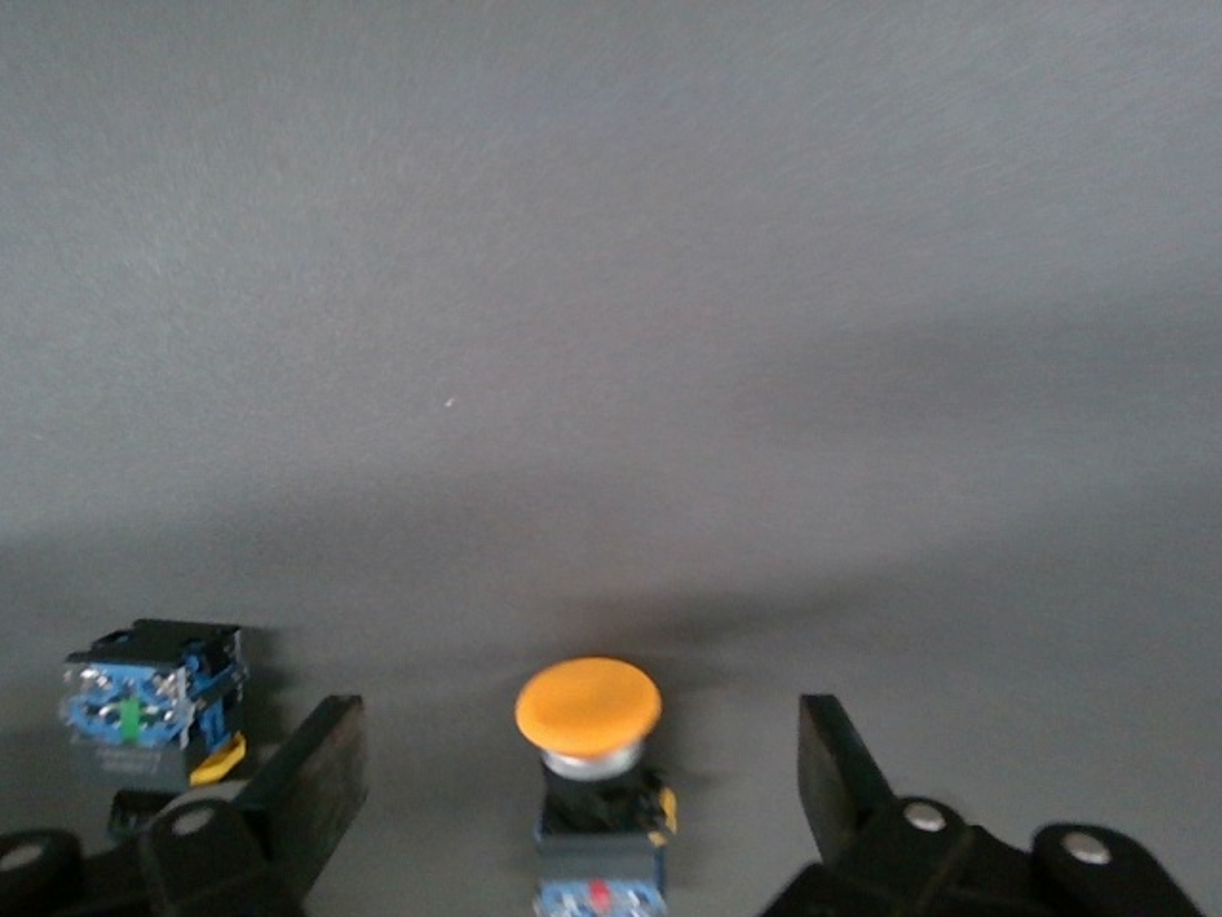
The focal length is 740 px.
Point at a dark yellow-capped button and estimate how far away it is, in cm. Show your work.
Position in the image: (587, 707)
Endpoints: (516, 707), (659, 707)
Apparent size = 659 - 516 = 143 px
Real size ~ 4.0 cm
Depth = focal length * real size / apparent size = 740 * 4.0 / 143 = 20.7 cm
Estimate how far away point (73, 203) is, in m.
0.202
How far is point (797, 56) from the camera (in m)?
0.184
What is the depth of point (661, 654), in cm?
22.3
